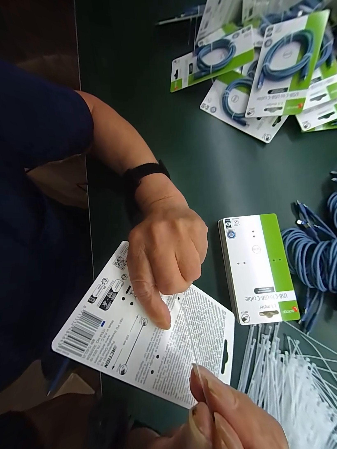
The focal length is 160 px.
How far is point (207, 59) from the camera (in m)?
0.344
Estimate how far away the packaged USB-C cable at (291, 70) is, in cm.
30.9
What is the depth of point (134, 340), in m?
0.154
